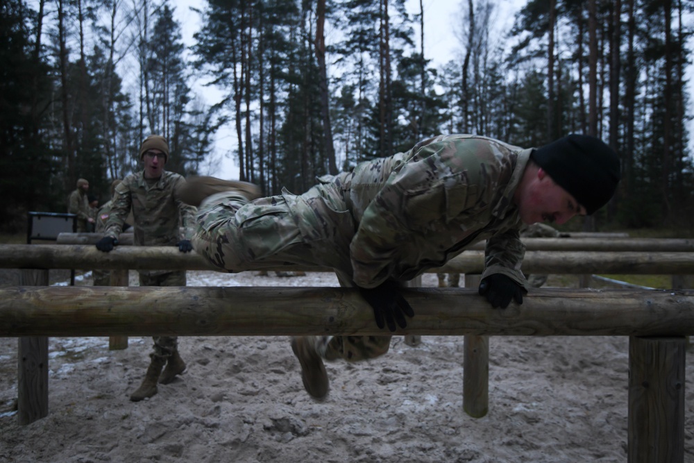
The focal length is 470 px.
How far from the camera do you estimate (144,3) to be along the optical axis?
66.6 feet

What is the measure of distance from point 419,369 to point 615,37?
17978mm

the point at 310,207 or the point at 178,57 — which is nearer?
the point at 310,207

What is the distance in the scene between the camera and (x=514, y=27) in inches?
803

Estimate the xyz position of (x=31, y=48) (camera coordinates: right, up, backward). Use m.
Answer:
(-10.68, 6.20, -16.06)

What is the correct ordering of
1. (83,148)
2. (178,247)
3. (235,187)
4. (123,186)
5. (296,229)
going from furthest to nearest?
1. (83,148)
2. (123,186)
3. (178,247)
4. (235,187)
5. (296,229)

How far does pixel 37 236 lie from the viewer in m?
6.98

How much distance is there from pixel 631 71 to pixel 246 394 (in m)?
20.9

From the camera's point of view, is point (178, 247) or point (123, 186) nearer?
point (178, 247)

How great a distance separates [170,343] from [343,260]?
2.38 meters

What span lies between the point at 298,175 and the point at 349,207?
1024 inches

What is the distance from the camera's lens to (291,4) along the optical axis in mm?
19719

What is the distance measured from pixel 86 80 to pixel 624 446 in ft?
75.3

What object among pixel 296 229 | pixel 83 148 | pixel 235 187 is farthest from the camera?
pixel 83 148

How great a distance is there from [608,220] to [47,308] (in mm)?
20406

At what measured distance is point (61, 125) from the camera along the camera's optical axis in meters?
25.2

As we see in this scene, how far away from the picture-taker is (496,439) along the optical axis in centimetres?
332

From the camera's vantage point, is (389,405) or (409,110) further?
(409,110)

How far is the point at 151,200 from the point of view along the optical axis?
4.47m

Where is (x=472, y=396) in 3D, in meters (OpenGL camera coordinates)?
(0.97, -1.26, -3.64)

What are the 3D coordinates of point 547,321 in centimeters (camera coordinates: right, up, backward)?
(94, -42, -223)

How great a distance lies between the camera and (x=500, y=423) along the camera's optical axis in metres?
3.56

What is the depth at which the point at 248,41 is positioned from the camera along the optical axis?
65.0 feet
